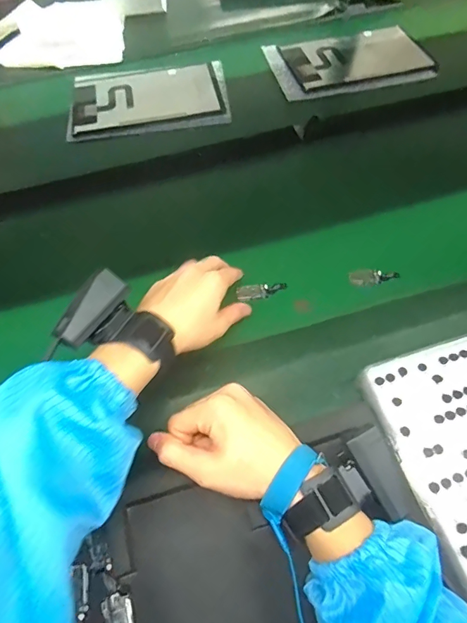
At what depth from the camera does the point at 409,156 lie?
62.4 cm

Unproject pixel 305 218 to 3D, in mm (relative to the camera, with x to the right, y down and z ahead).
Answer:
(104, -133, 610)

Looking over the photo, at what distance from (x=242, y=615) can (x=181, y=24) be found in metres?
0.986

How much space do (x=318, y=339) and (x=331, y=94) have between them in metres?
0.472

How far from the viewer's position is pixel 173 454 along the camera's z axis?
325 mm

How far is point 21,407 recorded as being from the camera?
263mm

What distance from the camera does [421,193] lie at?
0.604 m

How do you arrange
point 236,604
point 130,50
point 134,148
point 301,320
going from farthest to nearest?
point 130,50, point 134,148, point 301,320, point 236,604

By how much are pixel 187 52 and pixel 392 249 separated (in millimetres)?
577

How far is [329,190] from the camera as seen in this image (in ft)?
2.024

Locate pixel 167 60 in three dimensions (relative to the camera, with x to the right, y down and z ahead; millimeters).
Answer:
(-123, -466, 792)

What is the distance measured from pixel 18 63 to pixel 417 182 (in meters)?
0.740

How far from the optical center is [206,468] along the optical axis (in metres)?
0.317

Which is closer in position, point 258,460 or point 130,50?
point 258,460

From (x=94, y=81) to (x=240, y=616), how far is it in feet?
2.650

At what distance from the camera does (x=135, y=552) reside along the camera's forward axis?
1.224 feet

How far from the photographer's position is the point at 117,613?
1.117 feet

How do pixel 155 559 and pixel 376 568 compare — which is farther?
pixel 155 559

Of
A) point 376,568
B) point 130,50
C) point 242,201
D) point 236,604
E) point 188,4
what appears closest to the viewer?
point 376,568

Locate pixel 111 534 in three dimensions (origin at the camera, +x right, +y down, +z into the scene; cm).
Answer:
(-10.6, 19.3, 37.1)

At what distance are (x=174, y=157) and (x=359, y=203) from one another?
280 millimetres

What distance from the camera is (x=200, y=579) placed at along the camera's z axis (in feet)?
1.222

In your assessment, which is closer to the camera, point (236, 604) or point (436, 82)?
point (236, 604)
